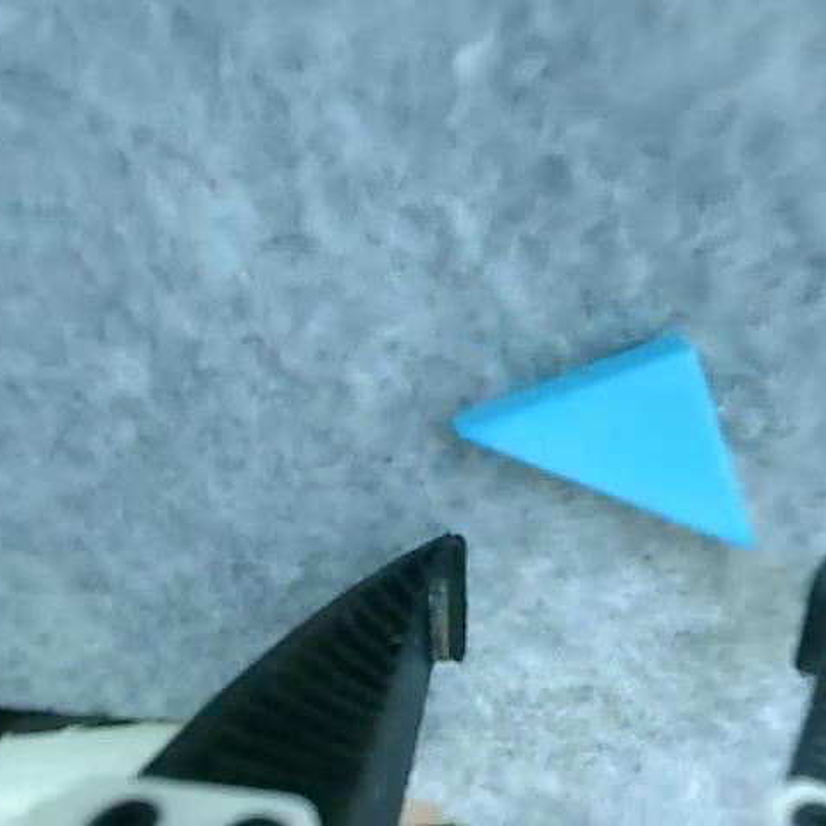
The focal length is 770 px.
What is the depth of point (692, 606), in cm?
13.0
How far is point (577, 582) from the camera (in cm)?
12.8
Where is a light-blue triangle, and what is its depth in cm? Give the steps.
Pixel: (625, 425)
Opposite edges: (600, 491), (661, 337)
Span in the image = √((661 − 600)² + (491 − 337)²) = 166 px
True span ≈ 2.3 cm
Distance = focal length × true span / span in the image = 770 × 2.3 / 166 = 10.7 cm
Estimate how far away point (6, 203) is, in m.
0.105
